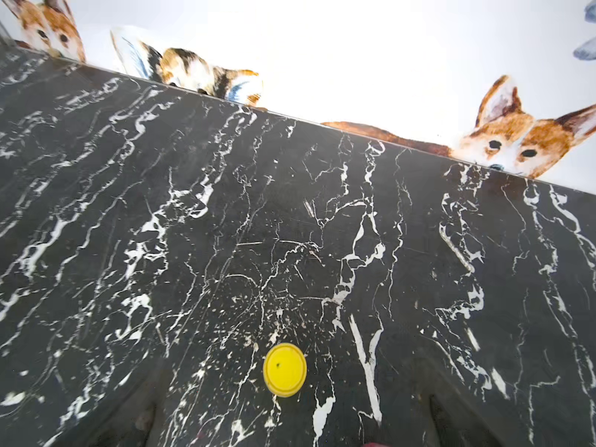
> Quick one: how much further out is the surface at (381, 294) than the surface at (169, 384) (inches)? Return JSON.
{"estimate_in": 2.2}
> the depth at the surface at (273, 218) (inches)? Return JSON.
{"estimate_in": 11.7}
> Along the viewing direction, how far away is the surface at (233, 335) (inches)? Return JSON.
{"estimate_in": 8.9}
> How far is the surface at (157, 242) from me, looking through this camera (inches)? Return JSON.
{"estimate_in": 10.5}
